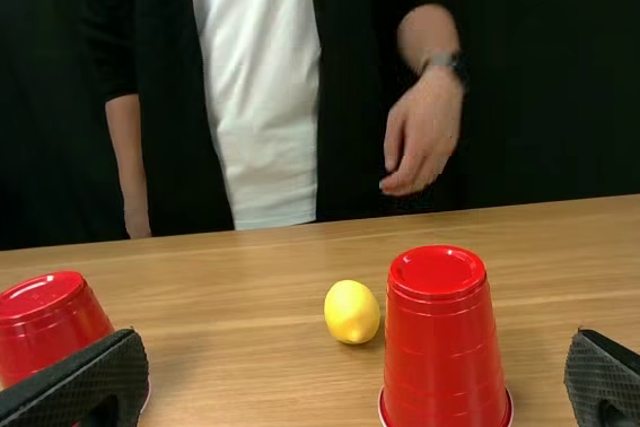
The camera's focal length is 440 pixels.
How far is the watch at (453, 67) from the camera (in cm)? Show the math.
Real size ≈ 5.2 cm
Endpoints: (432, 57), (468, 75)
Size in the image = √((468 - 432)² + (75 - 57)²) = 40 px
Distance from the camera = focal length × real size / size in the image = 440 × 5.2 / 40 = 57.2 cm
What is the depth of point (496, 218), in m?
0.60
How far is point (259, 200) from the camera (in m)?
0.68
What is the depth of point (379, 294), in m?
0.46
